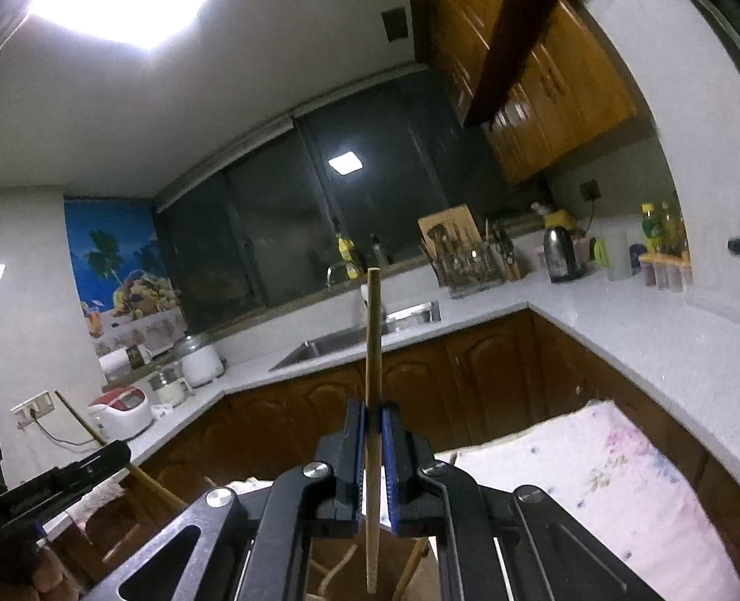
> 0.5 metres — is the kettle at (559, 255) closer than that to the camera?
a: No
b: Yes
a
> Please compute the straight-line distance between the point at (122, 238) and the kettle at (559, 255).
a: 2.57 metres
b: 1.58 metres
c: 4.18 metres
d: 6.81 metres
a
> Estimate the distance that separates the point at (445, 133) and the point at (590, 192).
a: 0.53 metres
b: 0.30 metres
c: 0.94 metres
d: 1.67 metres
c
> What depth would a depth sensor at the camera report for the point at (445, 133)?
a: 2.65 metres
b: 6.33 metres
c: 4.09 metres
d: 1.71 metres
d
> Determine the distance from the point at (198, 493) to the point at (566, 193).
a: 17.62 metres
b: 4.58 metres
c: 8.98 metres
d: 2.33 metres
d
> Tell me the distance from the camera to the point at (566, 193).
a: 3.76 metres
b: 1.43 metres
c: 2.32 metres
b
